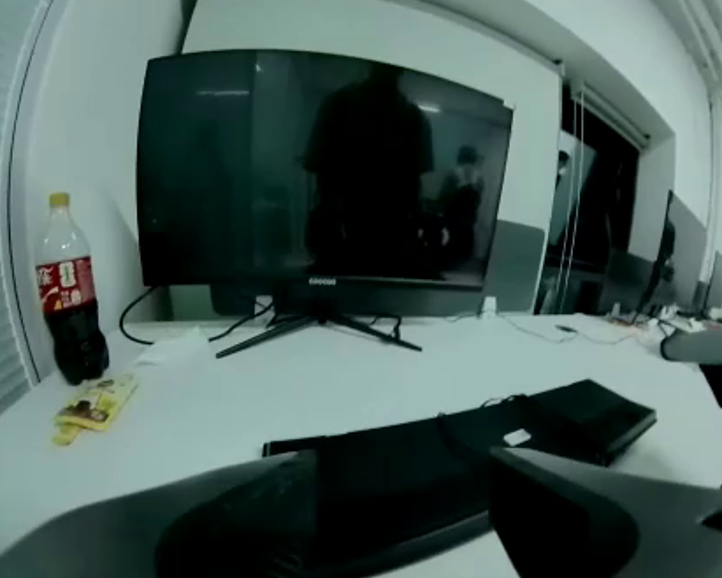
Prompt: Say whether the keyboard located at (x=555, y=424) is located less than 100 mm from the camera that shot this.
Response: No.

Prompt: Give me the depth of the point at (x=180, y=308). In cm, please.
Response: Estimated at 66.5 cm.

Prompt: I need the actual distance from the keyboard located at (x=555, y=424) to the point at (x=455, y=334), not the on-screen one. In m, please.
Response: I get 0.326 m.

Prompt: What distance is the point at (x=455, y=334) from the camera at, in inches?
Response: The camera is 20.5 in from the point at (x=455, y=334).

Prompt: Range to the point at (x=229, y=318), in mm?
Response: Estimated at 543 mm.

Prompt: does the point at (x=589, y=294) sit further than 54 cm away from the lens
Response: Yes.

